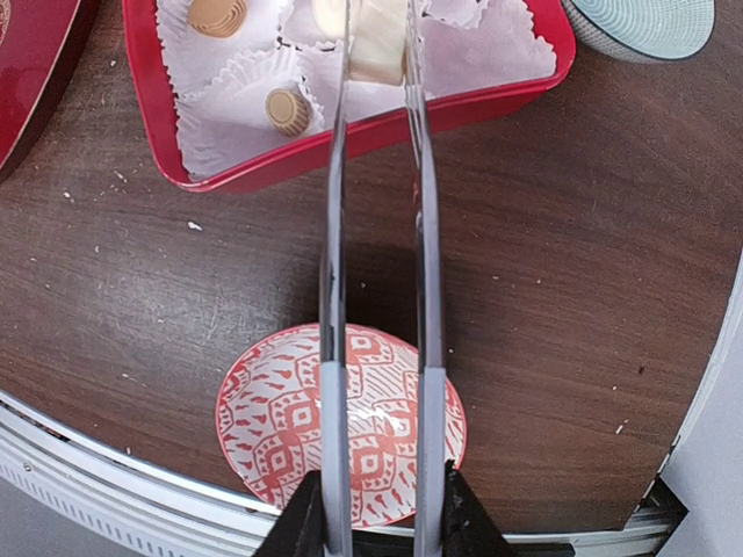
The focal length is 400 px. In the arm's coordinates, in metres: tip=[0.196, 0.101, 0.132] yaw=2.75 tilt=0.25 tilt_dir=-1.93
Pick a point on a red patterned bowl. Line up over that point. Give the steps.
Red patterned bowl: pixel (269, 393)
Where the gripper would land: (384, 337)
Offset right in the image: about -0.062 m
Offset up in the image: about -0.025 m
Image right, in the arm's axes = (cos(yaw), sin(yaw)) = (cos(2.75), sin(2.75)) = (-0.924, 0.382)
Image up, in the arm's axes = (-sin(yaw), cos(yaw)) = (-0.382, -0.924)
Move = offset right * image right + offset up * image up = -0.062 * (-0.924, 0.382) + (-0.025) * (-0.382, -0.924) = (0.067, -0.001) m
Target = tip + move = (0.196, 0.101) + (0.067, -0.001) = (0.263, 0.100) m
Length of the move = sqrt(0.067^2 + (-0.001)^2) = 0.067 m
Lined up before the move (within 0.02 m)? 0.067 >= 0.02, so no
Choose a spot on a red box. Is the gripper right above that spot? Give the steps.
Red box: pixel (455, 110)
Where the gripper would land: (384, 337)
Offset right in the image: about 0.033 m
Offset up in the image: about 0.112 m
Image right, in the arm's axes = (cos(yaw), sin(yaw)) = (cos(2.75), sin(2.75)) = (-0.924, 0.382)
Image up, in the arm's axes = (-sin(yaw), cos(yaw)) = (-0.382, -0.924)
Move = offset right * image right + offset up * image up = 0.033 * (-0.924, 0.382) + 0.112 * (-0.382, -0.924) = (-0.073, -0.091) m
Target = tip + move = (0.196, 0.101) + (-0.073, -0.091) = (0.123, 0.010) m
Length of the move = sqrt((-0.073)^2 + (-0.091)^2) = 0.117 m
Lined up (within 0.02 m)? 0.117 >= 0.02, so no
